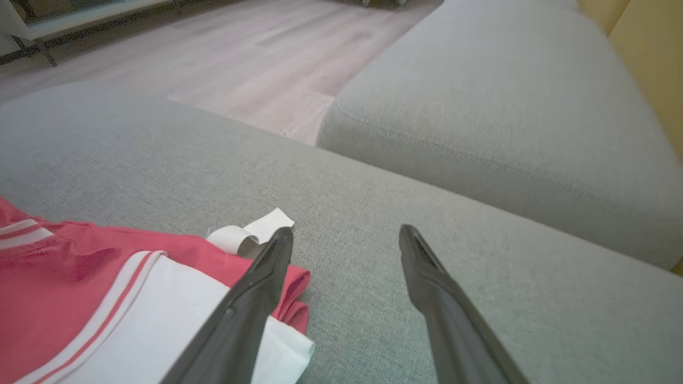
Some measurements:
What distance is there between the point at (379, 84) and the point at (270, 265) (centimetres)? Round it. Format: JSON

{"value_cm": 42}

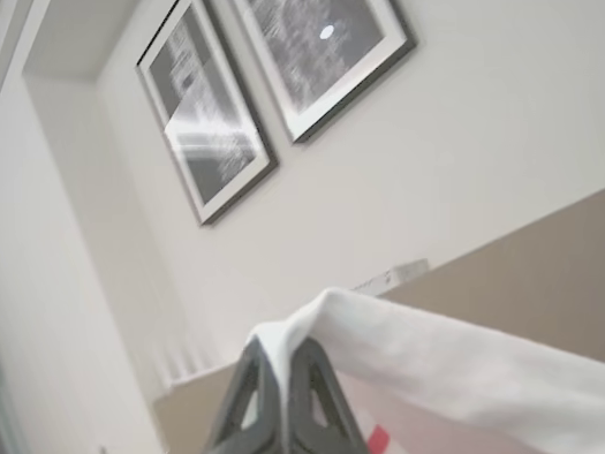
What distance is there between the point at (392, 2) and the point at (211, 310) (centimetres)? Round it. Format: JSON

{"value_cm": 109}

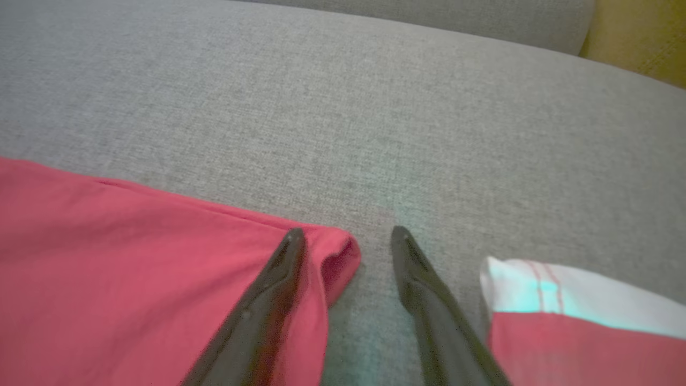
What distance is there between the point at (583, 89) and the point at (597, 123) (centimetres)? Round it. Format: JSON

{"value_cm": 3}

